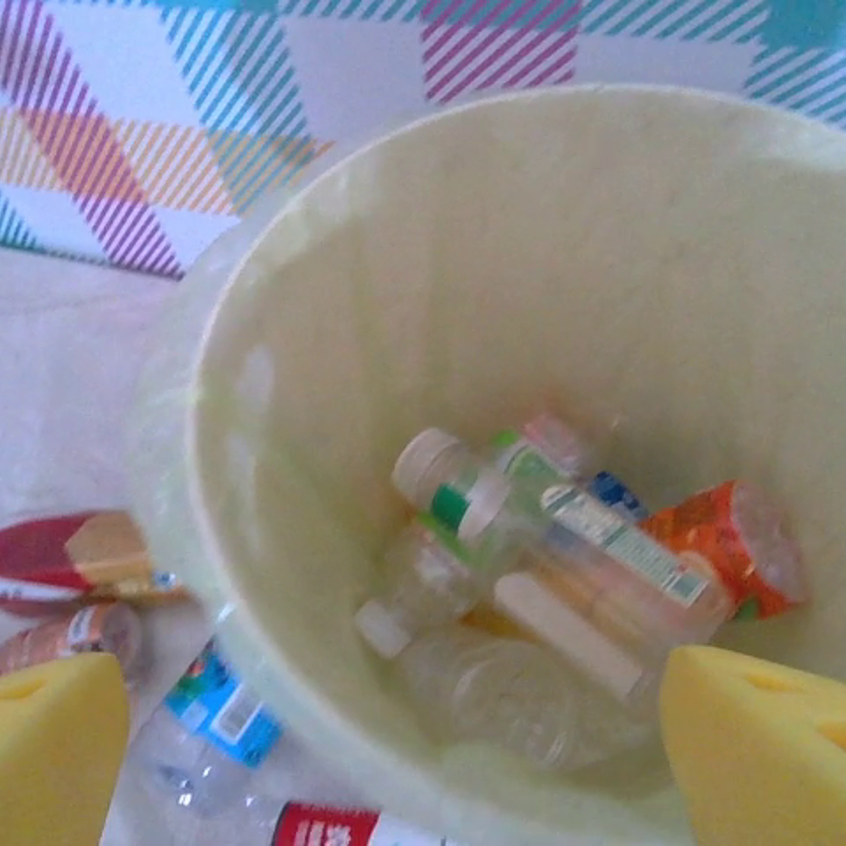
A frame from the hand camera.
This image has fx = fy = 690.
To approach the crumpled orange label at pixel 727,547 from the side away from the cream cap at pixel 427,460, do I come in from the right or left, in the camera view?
right

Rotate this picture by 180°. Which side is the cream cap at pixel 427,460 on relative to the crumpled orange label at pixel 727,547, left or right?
right

